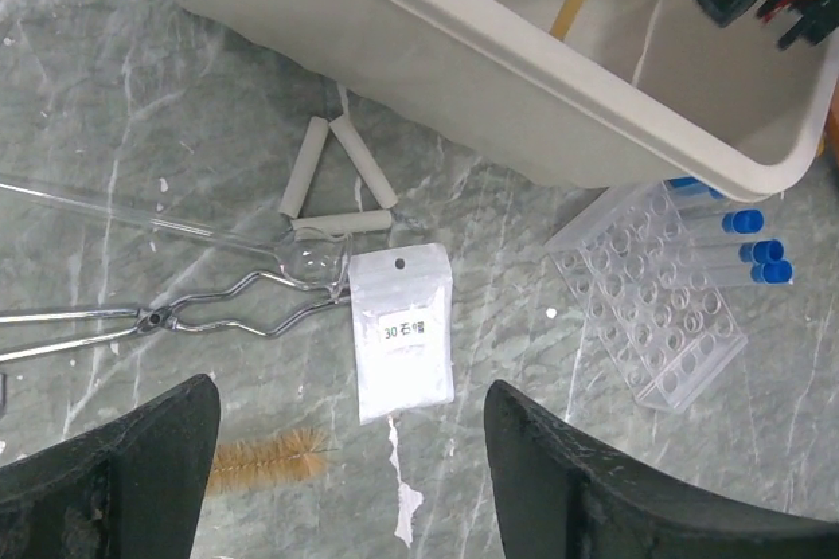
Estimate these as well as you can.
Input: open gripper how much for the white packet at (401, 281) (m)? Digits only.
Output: 0.054
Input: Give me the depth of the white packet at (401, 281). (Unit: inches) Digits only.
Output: 12.1
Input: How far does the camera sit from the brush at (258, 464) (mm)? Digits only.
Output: 294
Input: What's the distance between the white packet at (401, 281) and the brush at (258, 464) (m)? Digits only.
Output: 0.119
